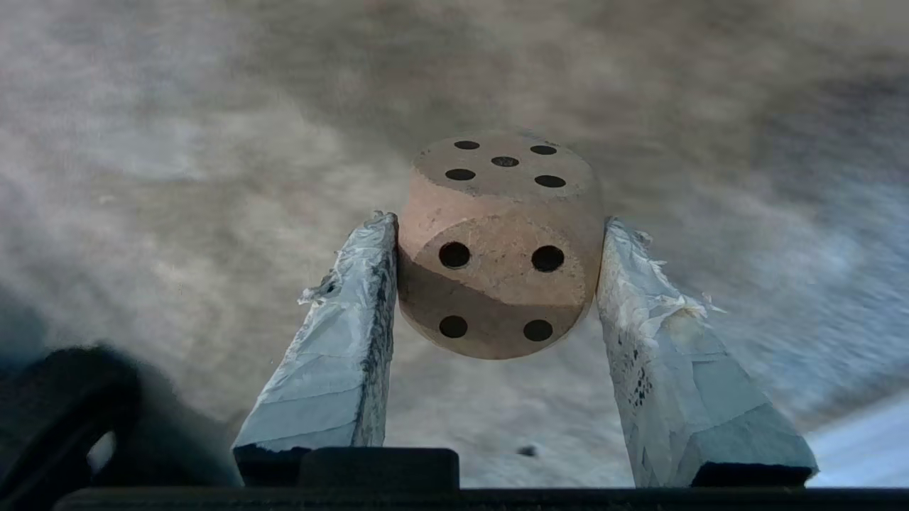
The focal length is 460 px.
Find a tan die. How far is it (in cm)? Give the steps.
Position in the image: (501, 241)
Endpoints: (398, 239), (600, 253)
Size in pixels = √((600 − 398)² + (253 − 239)²) = 202 px
Real size ≈ 5.7 cm
Distance = focal length × real size / size in pixels = 460 × 5.7 / 202 = 13.0 cm
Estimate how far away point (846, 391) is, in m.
0.233
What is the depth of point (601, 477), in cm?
31.8
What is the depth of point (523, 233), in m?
0.120
